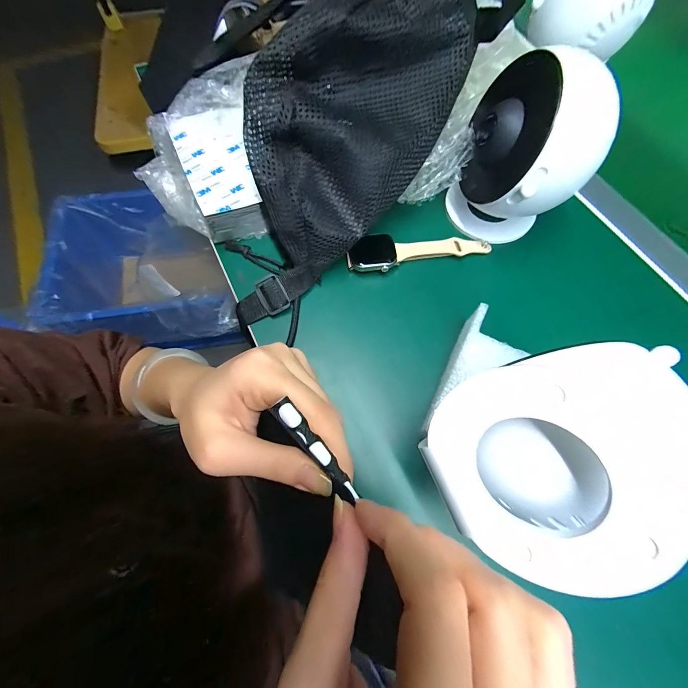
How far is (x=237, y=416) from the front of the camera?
14.0 centimetres

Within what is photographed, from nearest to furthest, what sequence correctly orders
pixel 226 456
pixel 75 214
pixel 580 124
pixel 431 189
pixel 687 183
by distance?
pixel 226 456
pixel 580 124
pixel 431 189
pixel 687 183
pixel 75 214

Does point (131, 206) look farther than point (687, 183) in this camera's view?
Yes

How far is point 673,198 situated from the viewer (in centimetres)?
47.0

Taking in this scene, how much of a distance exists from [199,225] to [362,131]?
0.560 ft

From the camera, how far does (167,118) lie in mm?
283

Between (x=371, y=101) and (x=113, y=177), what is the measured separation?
54.18 inches

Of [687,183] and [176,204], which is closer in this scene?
[176,204]

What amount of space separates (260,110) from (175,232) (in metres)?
1.05

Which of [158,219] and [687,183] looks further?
[158,219]

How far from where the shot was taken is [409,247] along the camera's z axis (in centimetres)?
28.7

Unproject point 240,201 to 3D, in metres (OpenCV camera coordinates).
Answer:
(-0.088, -0.121, 0.266)

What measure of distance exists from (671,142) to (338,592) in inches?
28.90

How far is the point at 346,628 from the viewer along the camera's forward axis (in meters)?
0.09

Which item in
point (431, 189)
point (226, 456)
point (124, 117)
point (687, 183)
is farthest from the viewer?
point (124, 117)

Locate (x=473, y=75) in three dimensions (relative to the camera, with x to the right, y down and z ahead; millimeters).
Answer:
(125, -259, 302)

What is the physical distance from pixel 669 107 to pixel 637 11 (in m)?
0.28

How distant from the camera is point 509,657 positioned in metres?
0.07

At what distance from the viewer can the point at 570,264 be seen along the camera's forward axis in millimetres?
303

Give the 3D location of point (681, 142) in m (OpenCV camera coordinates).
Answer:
(0.502, -0.300, 0.466)

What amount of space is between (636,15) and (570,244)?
0.24 metres

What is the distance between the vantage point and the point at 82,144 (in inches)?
43.23

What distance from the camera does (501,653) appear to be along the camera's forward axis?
0.07 m
